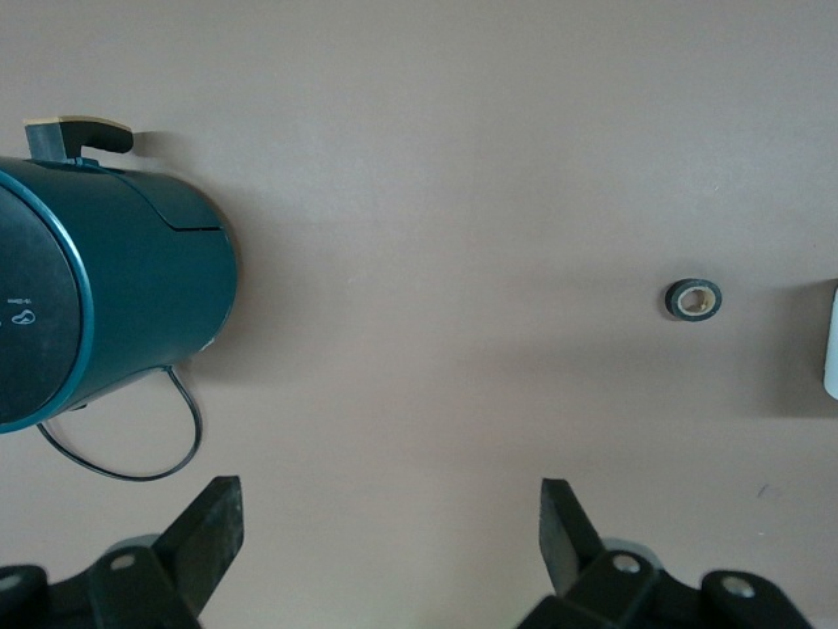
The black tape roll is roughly 62 millimetres across.
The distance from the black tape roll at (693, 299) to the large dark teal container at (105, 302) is 594 millimetres.
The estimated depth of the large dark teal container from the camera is 393 millimetres.
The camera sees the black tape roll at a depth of 586 millimetres.
